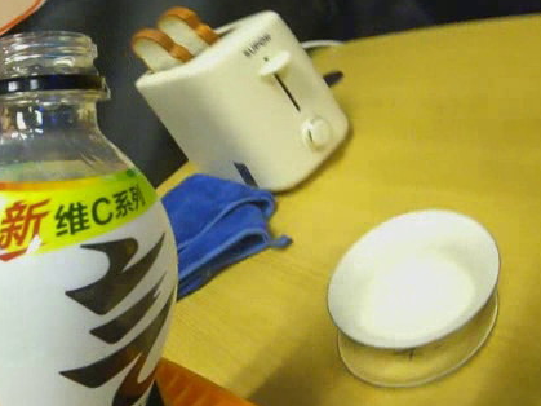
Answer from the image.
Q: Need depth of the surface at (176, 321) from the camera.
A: Looks like 34.5 centimeters.
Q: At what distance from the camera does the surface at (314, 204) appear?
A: It's 41.1 centimeters away.
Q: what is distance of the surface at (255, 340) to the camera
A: Its depth is about 29.2 centimeters.
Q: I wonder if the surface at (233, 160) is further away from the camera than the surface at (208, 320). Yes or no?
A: yes
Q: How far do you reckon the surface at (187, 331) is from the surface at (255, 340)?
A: It comes to 6.7 centimeters.
